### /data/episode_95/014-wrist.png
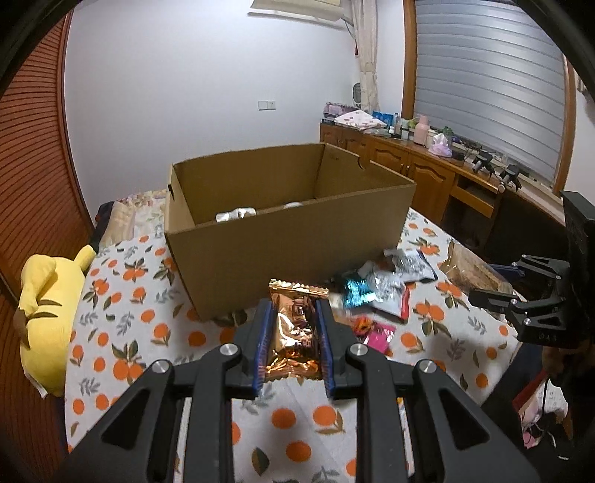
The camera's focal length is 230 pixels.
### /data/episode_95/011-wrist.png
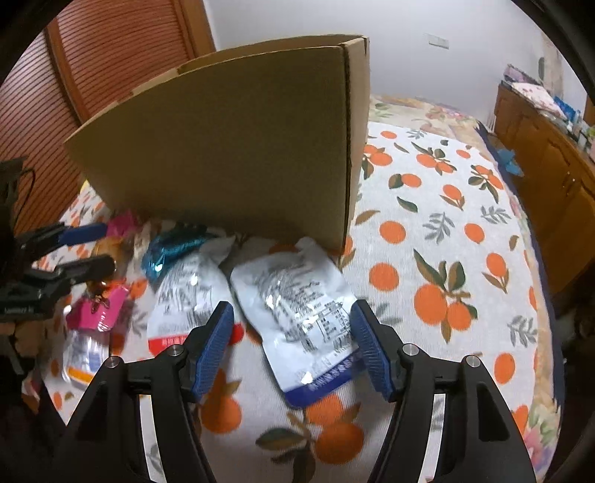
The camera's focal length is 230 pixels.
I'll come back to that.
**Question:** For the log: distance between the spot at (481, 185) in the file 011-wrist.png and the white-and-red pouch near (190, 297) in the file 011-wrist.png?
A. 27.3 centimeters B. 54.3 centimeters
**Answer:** A.

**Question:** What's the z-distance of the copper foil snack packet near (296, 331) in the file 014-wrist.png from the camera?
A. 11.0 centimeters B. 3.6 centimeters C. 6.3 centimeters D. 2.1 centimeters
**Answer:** A.

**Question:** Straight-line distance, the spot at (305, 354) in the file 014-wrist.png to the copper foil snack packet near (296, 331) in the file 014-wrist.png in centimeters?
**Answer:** 1.3 centimeters

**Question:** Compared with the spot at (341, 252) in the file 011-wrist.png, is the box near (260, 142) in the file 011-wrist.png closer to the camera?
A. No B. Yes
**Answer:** B.

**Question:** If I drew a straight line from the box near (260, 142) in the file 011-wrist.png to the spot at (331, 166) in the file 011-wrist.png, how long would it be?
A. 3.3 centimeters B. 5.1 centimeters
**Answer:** A.

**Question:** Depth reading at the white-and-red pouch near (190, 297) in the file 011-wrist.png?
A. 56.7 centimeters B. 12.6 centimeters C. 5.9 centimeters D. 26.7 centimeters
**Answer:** B.

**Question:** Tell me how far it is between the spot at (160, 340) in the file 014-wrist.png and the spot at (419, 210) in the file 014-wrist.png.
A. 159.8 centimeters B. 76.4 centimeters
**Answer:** A.

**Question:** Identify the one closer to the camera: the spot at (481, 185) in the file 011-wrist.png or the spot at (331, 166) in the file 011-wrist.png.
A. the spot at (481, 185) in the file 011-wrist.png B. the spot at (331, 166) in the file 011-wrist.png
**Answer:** B.

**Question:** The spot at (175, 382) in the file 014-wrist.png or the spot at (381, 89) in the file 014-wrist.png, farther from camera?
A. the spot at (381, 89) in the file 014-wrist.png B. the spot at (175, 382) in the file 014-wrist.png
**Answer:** A.

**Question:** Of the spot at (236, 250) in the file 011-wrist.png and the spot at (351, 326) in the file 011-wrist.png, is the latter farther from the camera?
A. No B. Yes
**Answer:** A.

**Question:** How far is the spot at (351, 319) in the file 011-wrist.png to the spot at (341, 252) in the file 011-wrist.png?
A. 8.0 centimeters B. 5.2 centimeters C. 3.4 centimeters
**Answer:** B.

